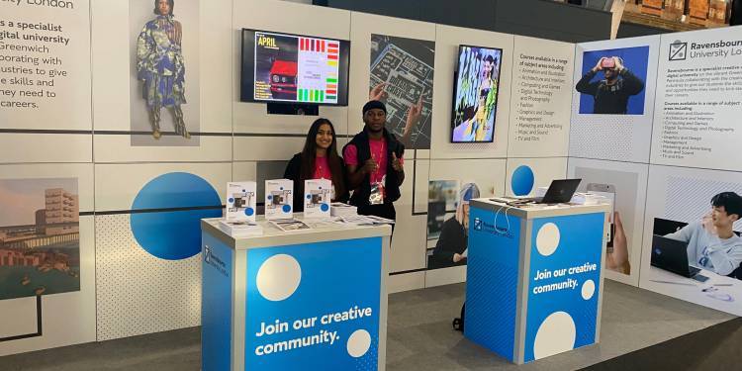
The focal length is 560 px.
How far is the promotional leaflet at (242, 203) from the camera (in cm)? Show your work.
Endpoints: (240, 181), (240, 221)
Physical size ≈ 20.0 cm
Size in pixels = 221 - 181 = 40 px
Distance = focal length * physical size / size in pixels = 560 * 20.0 / 40 = 280.0 cm
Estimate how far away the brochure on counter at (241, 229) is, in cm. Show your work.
Endpoints: (219, 228), (263, 229)
Physical size ≈ 20.4 cm
Size in pixels = sqrt((263 - 219)^2 + (229 - 228)^2) = 44 px
Distance = focal length * physical size / size in pixels = 560 * 20.4 / 44 = 259.6 cm
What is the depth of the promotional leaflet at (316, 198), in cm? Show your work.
Endpoints: (318, 179), (318, 217)
Physical size ≈ 21.2 cm
Size in pixels = 217 - 179 = 38 px
Distance = focal length * physical size / size in pixels = 560 * 21.2 / 38 = 312.4 cm
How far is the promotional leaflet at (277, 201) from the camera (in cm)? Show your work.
Endpoints: (279, 178), (279, 218)
Physical size ≈ 21.1 cm
Size in pixels = 218 - 178 = 40 px
Distance = focal length * physical size / size in pixels = 560 * 21.1 / 40 = 295.4 cm
